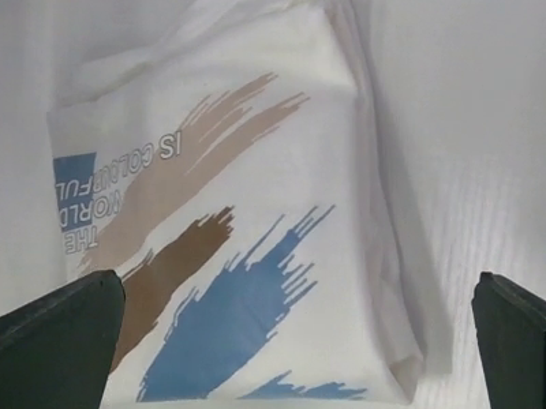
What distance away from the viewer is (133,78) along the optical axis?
1.261 ft

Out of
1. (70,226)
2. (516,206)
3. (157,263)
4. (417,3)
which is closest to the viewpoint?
(516,206)

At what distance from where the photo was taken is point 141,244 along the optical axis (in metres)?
0.341

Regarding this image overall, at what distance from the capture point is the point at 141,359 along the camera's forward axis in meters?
0.346

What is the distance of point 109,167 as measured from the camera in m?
0.369

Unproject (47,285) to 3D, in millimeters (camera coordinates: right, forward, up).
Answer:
(-177, 472, -64)

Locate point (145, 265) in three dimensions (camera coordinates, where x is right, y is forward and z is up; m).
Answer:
(-0.072, 0.339, -0.035)

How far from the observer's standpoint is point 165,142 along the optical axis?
1.087 feet

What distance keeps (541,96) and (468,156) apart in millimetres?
39

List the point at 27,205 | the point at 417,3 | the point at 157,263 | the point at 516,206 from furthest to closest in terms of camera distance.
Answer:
1. the point at 27,205
2. the point at 157,263
3. the point at 417,3
4. the point at 516,206

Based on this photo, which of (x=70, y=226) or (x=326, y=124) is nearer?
(x=326, y=124)

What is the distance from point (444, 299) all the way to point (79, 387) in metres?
0.181

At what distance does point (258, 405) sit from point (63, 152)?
0.702 feet

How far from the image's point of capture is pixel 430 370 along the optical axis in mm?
268

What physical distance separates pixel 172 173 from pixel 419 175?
0.135 metres

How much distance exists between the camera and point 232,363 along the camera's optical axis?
0.294 meters

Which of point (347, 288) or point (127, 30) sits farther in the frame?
point (127, 30)

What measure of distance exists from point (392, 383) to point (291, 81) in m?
0.153

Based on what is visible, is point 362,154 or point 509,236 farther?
point 362,154

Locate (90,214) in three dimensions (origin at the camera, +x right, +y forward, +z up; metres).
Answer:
(-0.114, 0.379, -0.007)

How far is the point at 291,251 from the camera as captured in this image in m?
0.272

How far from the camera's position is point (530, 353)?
0.102 meters

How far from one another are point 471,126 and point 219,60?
0.454 feet
